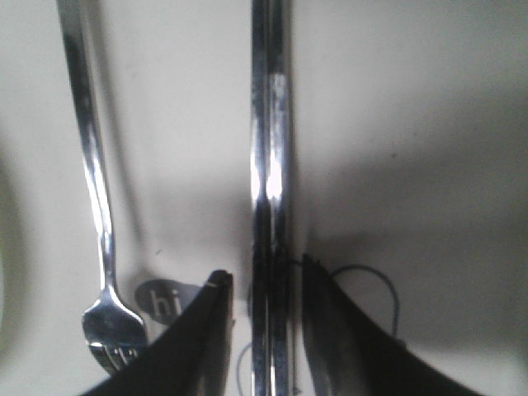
1. For alignment with the fork at (114, 329), is a rightward move of the end effector required? (Y/N)
N.
2. How far does the fork at (114, 329) lie from the point of view of this shot?
About 13.2 cm.
3. As viewed from the wrist camera, by how much is the fork at (114, 329) above or below the gripper's line?
Down by 1.8 cm.
